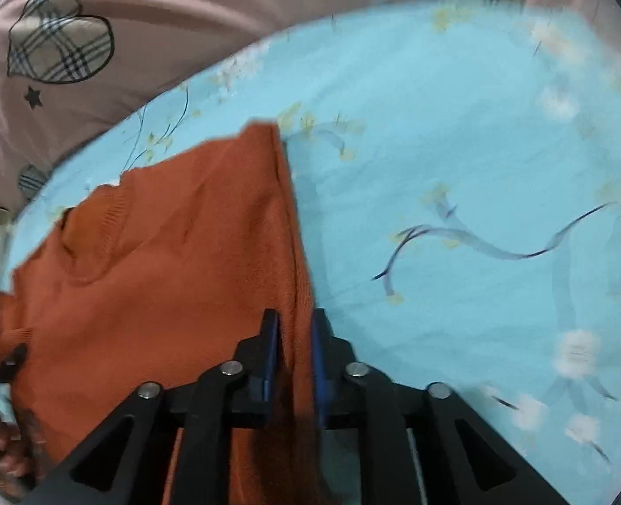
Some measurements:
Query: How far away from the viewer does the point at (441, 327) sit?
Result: 10.5 cm.
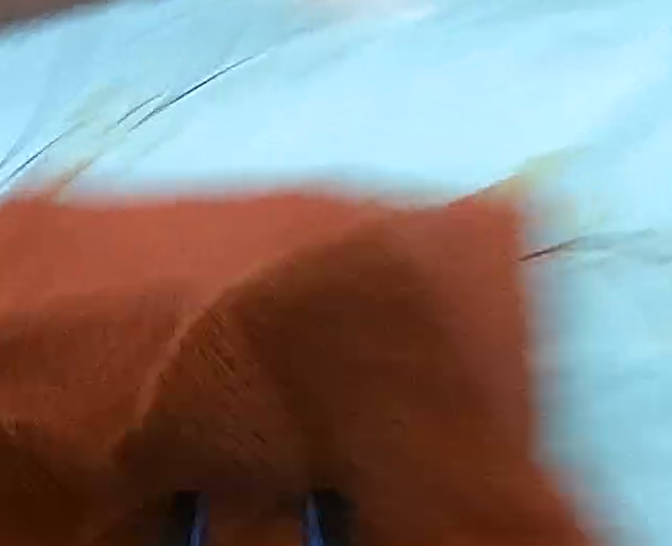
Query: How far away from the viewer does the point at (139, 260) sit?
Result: 17.7 cm.
